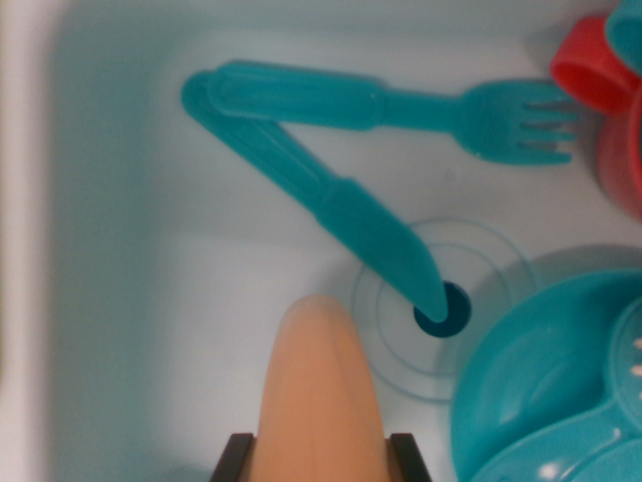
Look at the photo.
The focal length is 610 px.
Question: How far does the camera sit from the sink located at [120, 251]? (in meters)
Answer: 0.172 m

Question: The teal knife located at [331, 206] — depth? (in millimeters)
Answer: 191 mm

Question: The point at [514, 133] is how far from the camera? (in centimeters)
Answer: 18.5 cm

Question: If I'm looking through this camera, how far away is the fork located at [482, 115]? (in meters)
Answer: 0.185 m

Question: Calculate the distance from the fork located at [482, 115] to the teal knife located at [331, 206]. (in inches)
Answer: 2.1 in

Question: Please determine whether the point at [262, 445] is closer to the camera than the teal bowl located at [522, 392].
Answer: yes

